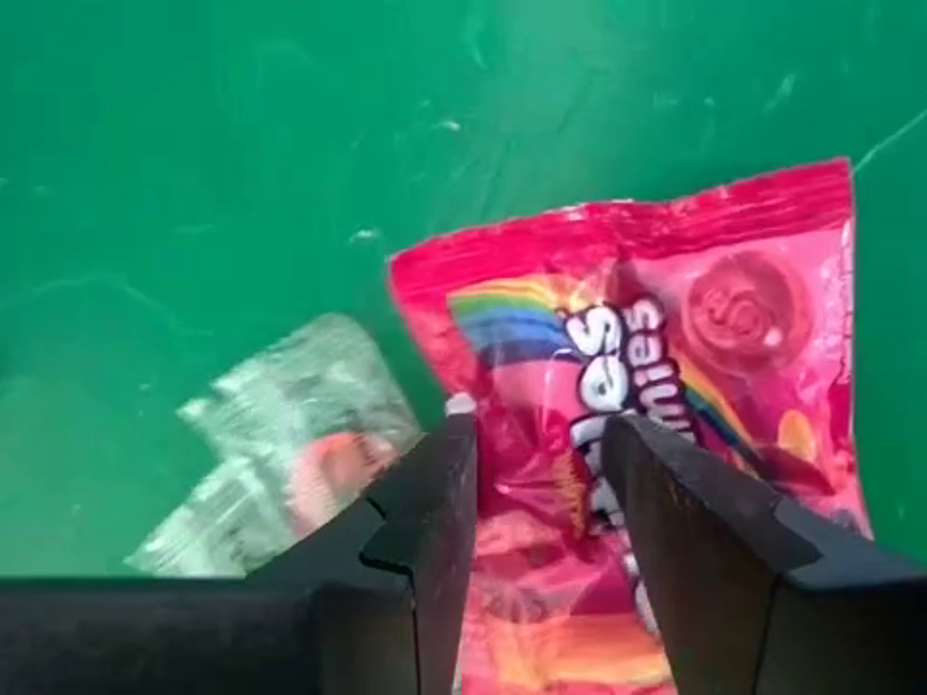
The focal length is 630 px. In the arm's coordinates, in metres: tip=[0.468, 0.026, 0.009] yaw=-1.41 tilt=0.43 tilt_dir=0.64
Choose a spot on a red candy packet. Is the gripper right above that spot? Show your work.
Red candy packet: at (674, 417)
Spot straight below the gripper: (565, 450)
Error right in the picture: about 0.018 m
Error up in the picture: about 0.006 m
Picture right, in the arm's axes = (cos(yaw), sin(yaw)) = (cos(-1.41), sin(-1.41)) = (0.160, -0.987)
Picture up, in the arm's axes = (-sin(yaw), cos(yaw)) = (0.987, 0.160)
Move = error right * picture right + error up * picture up = 0.018 * (0.160, -0.987) + 0.006 * (0.987, 0.160) = (0.009, -0.017) m
Target = tip + move = (0.468, 0.026) + (0.009, -0.017) = (0.477, 0.009) m
Distance to move = sqrt(0.009^2 + (-0.017)^2) = 0.019 m
Lined up (within 0.02 m)? 0.019 < 0.02, so yes
